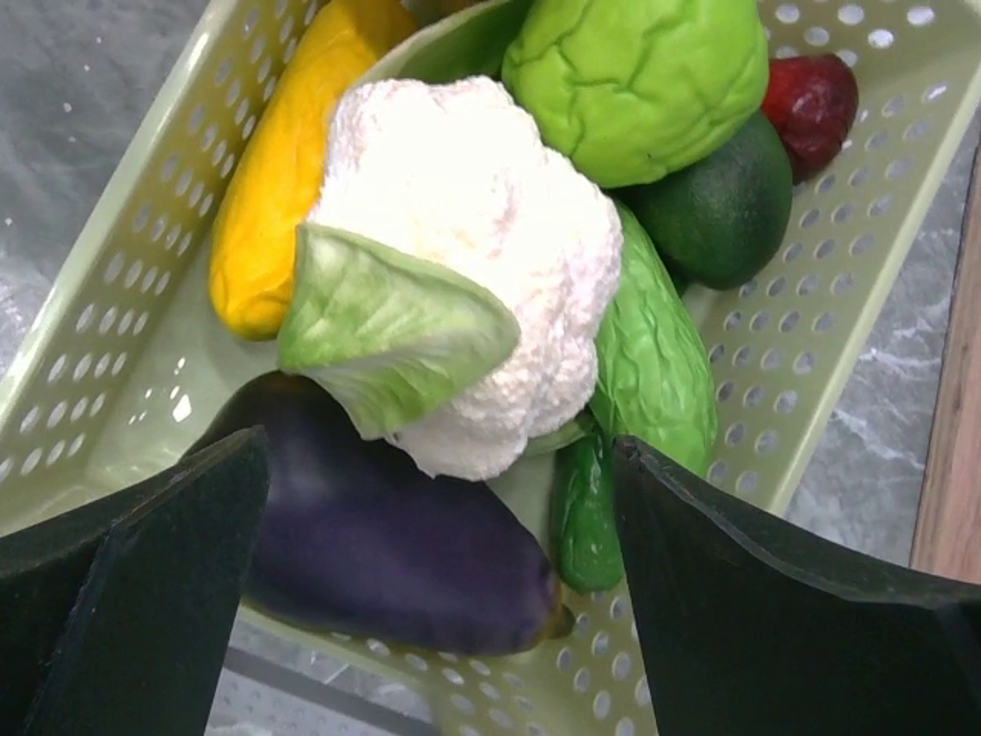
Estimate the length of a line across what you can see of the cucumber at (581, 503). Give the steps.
Actual span ≈ 5.5 cm
Edges: (575, 442), (590, 592)
Span in the image = √((590 − 575)² + (592 − 442)²) = 151 px
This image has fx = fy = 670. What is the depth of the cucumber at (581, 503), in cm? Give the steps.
Depth = focal length × actual span / span in the image = 670 × 5.5 / 151 = 24.4 cm
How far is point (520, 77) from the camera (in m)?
0.18
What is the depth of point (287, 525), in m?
0.18
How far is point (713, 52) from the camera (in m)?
0.17
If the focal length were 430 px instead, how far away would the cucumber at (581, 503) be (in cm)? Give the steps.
Depth = focal length × actual span / span in the image = 430 × 5.5 / 151 = 15.7 cm
